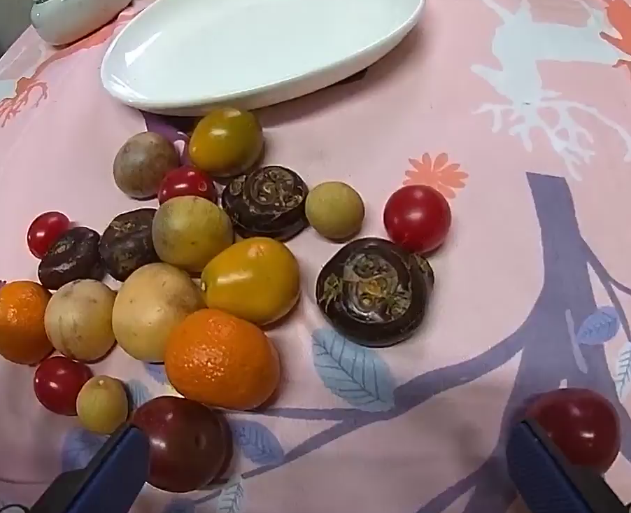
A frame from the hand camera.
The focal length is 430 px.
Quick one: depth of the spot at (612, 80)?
230 mm

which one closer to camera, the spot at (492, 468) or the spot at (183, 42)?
the spot at (492, 468)

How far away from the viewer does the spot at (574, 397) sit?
126 mm

